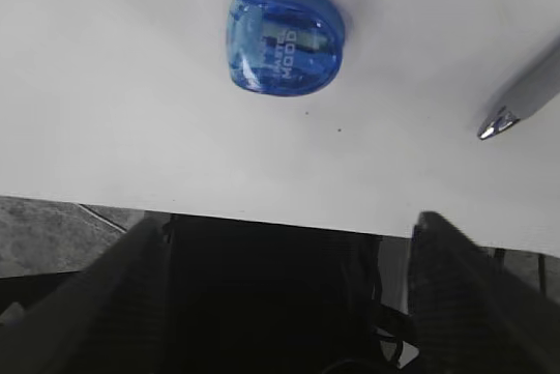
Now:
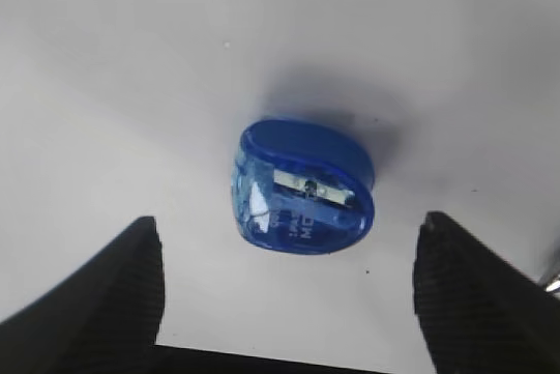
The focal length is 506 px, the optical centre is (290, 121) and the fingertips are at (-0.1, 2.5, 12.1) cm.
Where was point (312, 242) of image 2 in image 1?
[291, 85]
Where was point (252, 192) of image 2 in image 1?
[243, 36]
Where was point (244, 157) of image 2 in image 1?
[238, 5]
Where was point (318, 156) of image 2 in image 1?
[299, 3]
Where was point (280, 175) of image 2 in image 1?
[266, 23]
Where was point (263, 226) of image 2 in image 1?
[251, 68]
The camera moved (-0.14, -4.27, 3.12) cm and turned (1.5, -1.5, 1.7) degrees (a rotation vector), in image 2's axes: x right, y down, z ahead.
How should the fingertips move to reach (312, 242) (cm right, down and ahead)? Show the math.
Match in image 1: (291, 85)
Lens distortion: small
Without the rotation = (291, 85) rotated by (-1.5, 1.5, -1.7) degrees = (303, 98)
Disparity in y = 98 - 242 = -144 px
Pixels from centre = 98 - 121 = -23 px
Depth = (focal length · move down - pixels from centre · move ahead) / disparity = (506 · (-4.27) - (-23) · 3.12) / (-144) = (-2160.62 - (-71.76)) / (-144) = -2088.86 / (-144) = 14.5 cm
Right of the camera = (x - centre x) · depth / focal length = (312 - 290) · 14.5 / 506 = 0.6 cm
Down from the camera = (y - centre y) · depth / focal length = (242 - 121) · 14.5 / 506 = 3.5 cm
Offset = (right, down, depth) - fingertips = (0.6, 3.5, 14.5) - (-0.1, 2.5, 12.1) = (0.7, 1.0, 2.4) cm
Between the fingers? no
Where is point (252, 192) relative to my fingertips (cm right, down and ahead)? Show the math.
Match in image 1: (243, 36)
Lens distortion: small
Without the rotation = (243, 36) rotated by (-1.5, 1.5, -1.7) degrees = (254, 51)
Disparity in y = 51 - 192 = -141 px
Pixels from centre = 51 - 121 = -70 px
Depth = (focal length · move down - pixels from centre · move ahead) / disparity = (506 · (-4.27) - (-70) · 3.12) / (-141) = (-2160.62 - (-218.4)) / (-141) = -1942.22 / (-141) = 13.8 cm
Right of the camera = (x - centre x) · depth / focal length = (252 - 290) · 13.8 / 506 = -1.0 cm
Down from the camera = (y - centre y) · depth / focal length = (192 - 121) · 13.8 / 506 = 1.9 cm
Offset = (right, down, depth) - fingertips = (-1.0, 1.9, 13.8) - (-0.1, 2.5, 12.1) = (-0.9, -0.6, 1.7) cm
Between the fingers? no
